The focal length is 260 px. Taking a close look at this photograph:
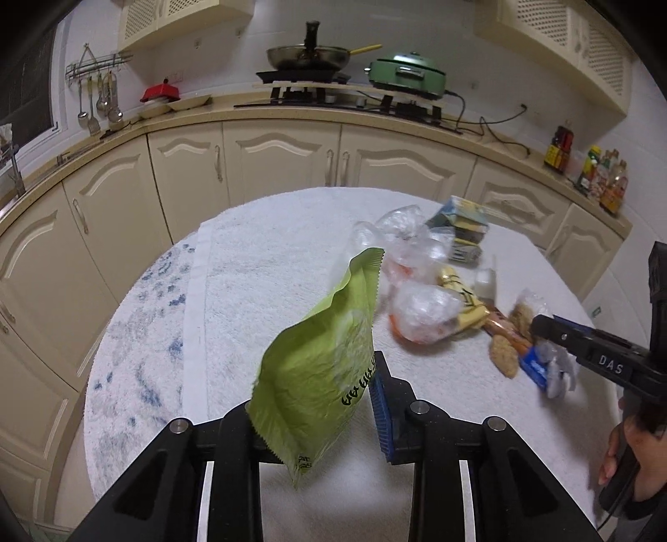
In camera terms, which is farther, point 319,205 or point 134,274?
point 134,274

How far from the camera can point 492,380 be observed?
17.9cm

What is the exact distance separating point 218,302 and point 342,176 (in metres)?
0.640

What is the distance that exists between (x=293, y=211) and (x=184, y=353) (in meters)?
0.237

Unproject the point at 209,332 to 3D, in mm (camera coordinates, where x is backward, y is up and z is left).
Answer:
(-203, -34, 106)

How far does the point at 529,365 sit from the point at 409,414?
0.181 metres

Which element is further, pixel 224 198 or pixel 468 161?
pixel 224 198

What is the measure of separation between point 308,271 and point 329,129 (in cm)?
58.0

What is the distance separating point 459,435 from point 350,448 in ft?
0.317

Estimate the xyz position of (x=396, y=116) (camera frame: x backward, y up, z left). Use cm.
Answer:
(-65.0, 52.4, -18.5)

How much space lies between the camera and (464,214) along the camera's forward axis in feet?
0.809

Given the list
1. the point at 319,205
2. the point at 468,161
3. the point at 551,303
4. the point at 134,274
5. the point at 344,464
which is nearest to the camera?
the point at 344,464

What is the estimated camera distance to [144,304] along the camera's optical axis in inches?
8.63

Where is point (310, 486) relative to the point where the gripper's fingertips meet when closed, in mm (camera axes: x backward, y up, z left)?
(6, -81, 14)

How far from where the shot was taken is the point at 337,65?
0.654 m

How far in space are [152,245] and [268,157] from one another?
2.478ft

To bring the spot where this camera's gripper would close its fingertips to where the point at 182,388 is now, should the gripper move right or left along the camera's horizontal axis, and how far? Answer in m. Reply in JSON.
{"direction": "left", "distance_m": 0.114}

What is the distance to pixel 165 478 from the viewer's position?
1.82 inches

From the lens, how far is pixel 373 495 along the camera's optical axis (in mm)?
122

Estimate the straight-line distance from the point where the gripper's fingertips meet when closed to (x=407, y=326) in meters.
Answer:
0.083

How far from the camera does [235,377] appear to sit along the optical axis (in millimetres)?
176

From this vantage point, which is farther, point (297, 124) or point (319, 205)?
point (297, 124)

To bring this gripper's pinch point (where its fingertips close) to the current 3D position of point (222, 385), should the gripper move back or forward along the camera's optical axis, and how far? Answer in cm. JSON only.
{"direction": "forward", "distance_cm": 4.0}

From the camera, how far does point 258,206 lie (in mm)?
355

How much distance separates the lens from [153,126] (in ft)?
2.222

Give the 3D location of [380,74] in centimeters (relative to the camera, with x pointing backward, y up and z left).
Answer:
(-57.3, 64.0, -13.4)

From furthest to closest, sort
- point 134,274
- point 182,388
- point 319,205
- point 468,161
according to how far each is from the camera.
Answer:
1. point 134,274
2. point 468,161
3. point 319,205
4. point 182,388
